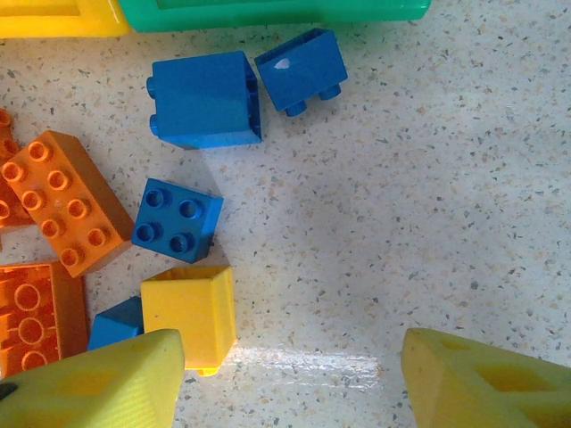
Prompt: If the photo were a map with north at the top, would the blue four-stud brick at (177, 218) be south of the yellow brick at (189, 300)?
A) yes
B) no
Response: B) no

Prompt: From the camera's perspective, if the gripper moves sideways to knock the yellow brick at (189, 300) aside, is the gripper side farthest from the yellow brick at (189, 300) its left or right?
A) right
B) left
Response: A) right

